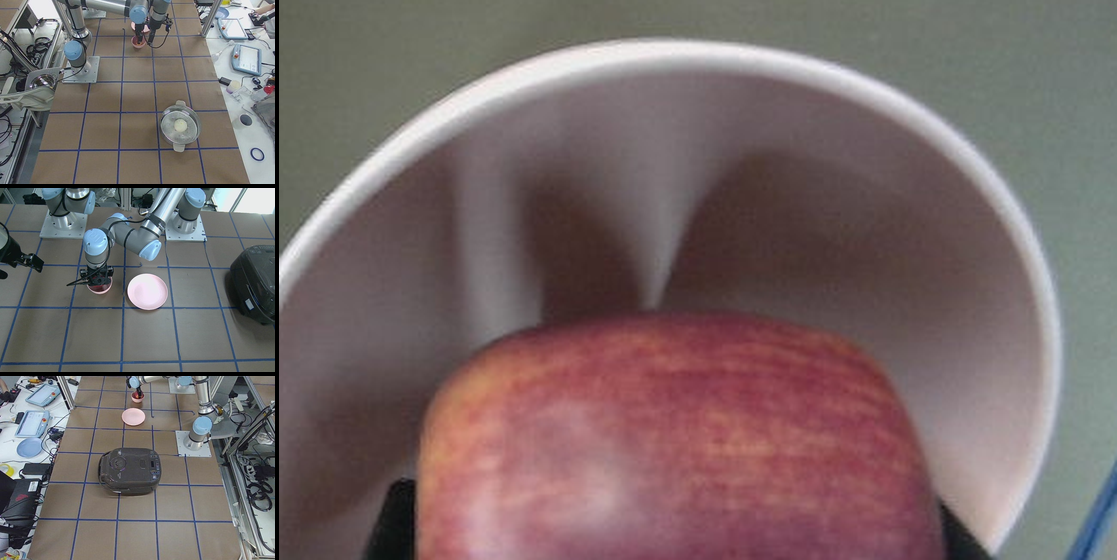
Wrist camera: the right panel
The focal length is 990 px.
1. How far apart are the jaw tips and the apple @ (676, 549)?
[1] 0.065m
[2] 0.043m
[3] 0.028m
2
